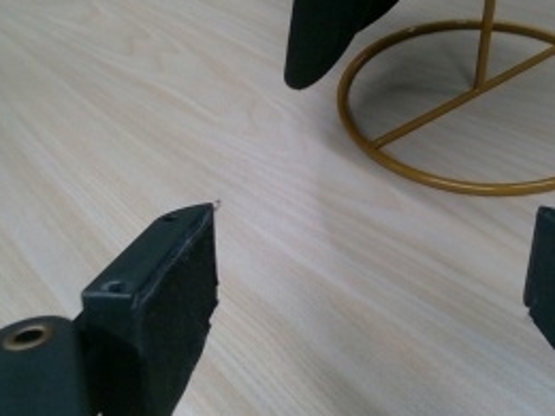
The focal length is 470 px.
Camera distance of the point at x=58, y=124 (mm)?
301mm.

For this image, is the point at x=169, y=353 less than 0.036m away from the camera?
No.

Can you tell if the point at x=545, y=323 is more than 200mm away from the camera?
No.

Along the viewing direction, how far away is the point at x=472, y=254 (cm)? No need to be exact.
19cm.

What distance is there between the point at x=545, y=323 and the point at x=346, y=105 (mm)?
194mm.

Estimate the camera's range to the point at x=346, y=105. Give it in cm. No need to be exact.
26cm.

